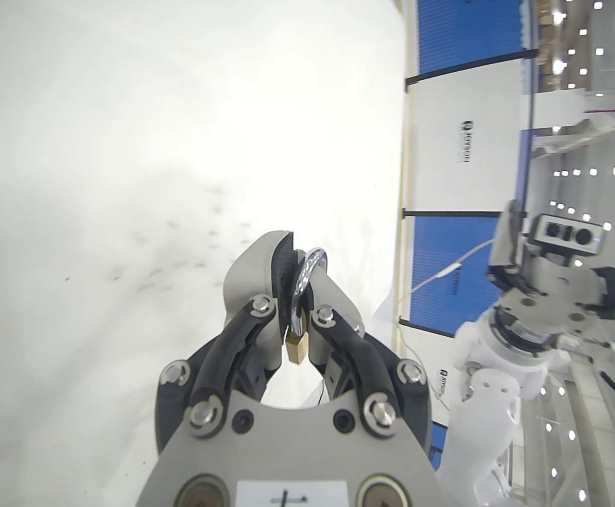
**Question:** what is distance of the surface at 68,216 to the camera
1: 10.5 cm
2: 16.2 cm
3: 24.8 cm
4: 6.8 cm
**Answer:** 1

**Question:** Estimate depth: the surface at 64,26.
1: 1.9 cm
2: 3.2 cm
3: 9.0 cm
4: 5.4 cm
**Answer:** 3

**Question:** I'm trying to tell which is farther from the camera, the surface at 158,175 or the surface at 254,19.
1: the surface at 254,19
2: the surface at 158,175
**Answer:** 1

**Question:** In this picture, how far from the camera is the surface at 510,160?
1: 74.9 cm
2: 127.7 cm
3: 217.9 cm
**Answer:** 3

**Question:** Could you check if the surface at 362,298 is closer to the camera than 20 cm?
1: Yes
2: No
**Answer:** 2

